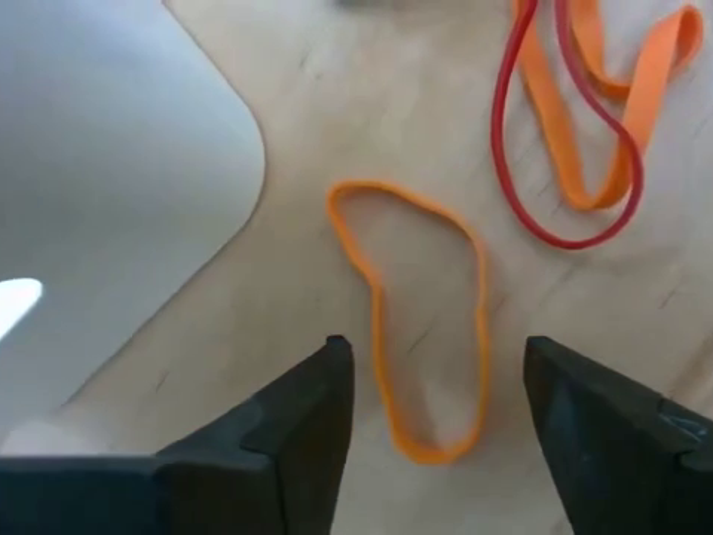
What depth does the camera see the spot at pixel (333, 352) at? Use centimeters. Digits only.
9.6
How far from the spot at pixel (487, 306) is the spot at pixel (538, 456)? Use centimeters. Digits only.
3.9
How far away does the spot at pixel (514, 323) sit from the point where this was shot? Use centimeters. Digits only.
11.4
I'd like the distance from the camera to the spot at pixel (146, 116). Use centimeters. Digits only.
8.5
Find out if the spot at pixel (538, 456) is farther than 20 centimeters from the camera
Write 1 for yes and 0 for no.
0
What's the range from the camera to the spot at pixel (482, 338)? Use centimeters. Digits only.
11.5
